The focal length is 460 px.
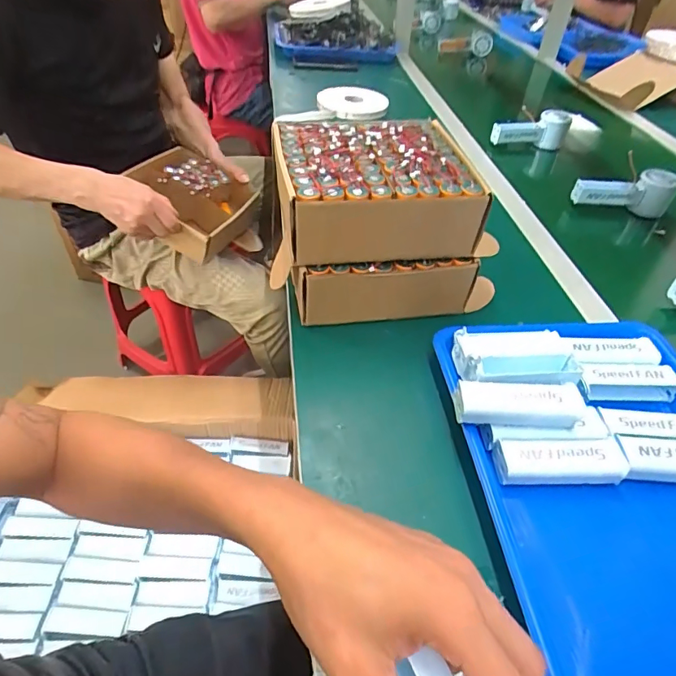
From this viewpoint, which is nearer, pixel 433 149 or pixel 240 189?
pixel 433 149

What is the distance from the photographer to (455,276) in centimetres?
49.6

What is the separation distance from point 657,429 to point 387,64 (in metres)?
1.07

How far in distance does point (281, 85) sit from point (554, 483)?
93.7cm

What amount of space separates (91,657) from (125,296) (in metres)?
1.08

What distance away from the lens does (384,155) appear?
0.47 metres

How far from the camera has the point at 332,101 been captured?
3.147ft

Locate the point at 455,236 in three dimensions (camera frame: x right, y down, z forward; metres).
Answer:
(0.117, -0.102, 0.463)

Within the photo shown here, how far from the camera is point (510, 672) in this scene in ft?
0.64

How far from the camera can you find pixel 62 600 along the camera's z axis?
63.6cm

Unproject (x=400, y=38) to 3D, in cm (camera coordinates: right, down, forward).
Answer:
(15.0, -72.4, 112.3)

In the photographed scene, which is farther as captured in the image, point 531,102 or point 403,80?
point 531,102

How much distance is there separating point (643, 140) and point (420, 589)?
134.2 centimetres

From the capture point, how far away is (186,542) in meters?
0.69

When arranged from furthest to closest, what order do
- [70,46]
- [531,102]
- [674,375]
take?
[531,102] → [70,46] → [674,375]

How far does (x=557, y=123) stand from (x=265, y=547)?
2.988 feet

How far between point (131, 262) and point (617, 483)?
87.8cm

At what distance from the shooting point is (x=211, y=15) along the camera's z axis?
1.29m

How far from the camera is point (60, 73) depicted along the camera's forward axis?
2.527ft

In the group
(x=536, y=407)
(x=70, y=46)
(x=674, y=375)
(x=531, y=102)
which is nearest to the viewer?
(x=536, y=407)

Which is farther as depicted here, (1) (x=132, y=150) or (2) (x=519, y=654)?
(1) (x=132, y=150)

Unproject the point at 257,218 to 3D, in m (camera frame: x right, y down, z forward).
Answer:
(-0.206, -0.306, 1.184)

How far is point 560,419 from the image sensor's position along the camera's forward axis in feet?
1.28
